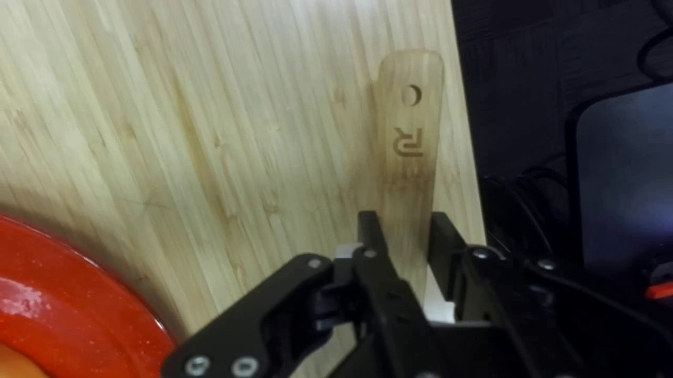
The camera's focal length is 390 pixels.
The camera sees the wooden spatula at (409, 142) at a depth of 15cm.
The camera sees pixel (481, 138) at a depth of 107cm.
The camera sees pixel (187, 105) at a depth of 18cm.
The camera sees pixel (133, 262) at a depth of 21cm.
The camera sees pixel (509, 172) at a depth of 110cm.
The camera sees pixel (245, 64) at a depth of 18cm.
